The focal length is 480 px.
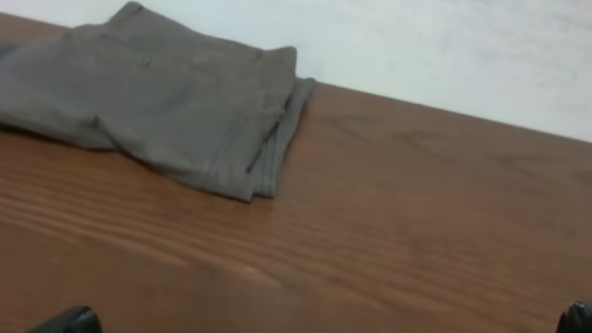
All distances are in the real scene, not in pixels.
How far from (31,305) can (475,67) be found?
0.491 meters

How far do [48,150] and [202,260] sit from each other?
17.7cm

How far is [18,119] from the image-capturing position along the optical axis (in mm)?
401

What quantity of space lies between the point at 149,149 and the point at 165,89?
8.1cm

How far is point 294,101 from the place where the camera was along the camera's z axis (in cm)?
49.9

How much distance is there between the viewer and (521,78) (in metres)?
0.550

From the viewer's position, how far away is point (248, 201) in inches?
15.32

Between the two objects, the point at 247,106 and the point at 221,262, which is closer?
the point at 221,262

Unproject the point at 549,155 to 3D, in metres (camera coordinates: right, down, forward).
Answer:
(0.296, -0.013, 0.539)

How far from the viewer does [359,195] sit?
41.7 centimetres

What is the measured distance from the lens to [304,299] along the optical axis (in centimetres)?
31.4

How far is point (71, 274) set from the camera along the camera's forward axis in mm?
307

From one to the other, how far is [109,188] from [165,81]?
125 mm

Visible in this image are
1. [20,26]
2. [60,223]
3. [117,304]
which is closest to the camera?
[117,304]

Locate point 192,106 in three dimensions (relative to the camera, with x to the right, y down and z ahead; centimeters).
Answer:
(-9.2, -5.4, 44.0)

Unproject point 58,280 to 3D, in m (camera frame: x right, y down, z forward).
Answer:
(-0.143, 0.068, 0.302)

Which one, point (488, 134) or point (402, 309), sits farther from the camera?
point (488, 134)

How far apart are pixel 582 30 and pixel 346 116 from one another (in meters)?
0.280

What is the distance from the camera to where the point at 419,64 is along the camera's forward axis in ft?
1.851

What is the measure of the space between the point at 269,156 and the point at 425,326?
0.191 metres

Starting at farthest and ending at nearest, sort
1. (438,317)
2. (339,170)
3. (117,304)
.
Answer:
(339,170), (438,317), (117,304)

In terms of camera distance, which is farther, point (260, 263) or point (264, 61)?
point (264, 61)

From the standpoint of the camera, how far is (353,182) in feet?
1.422
